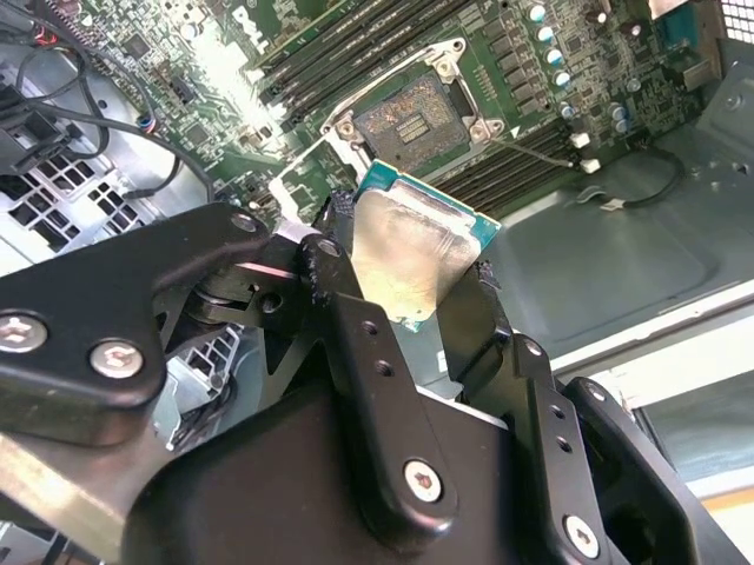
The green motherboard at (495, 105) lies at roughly 29.2 centimeters from the camera.
